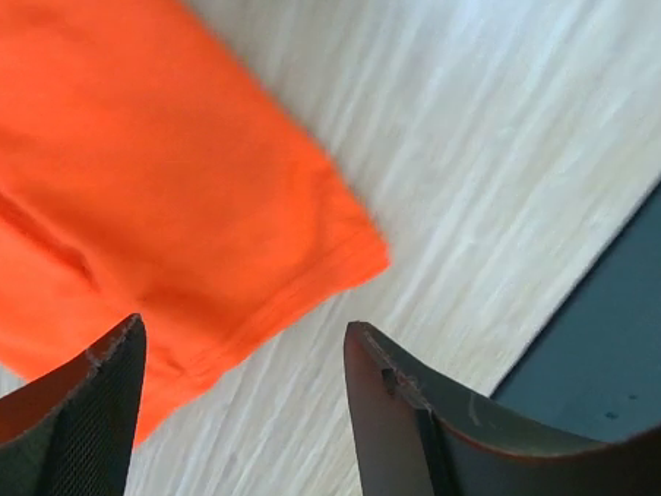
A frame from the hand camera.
State the lateral offset of the cloth at (x=37, y=152) with respect to the gripper tips. Give it in centimeters. Number only. Positive means right.
-9.7
Approach-axis distance from fingertips to the cloth at (x=37, y=152), please. Give it in centimeters. Number only.
12.1
